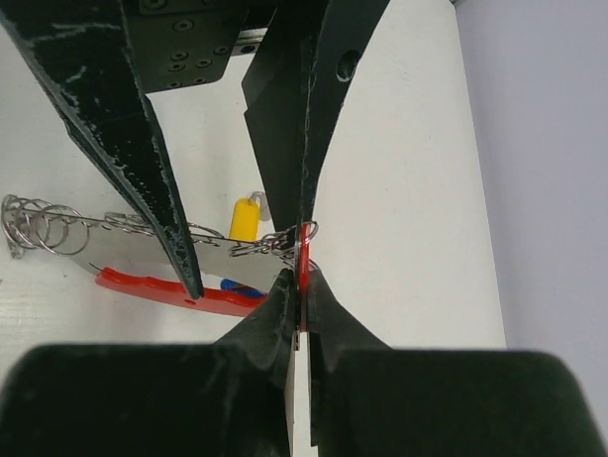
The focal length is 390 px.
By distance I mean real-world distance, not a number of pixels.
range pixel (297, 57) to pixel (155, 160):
4.6 cm.
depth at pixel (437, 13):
69.7 cm.
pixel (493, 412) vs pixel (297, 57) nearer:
Pixel (493, 412).
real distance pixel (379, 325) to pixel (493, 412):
38.4 cm.
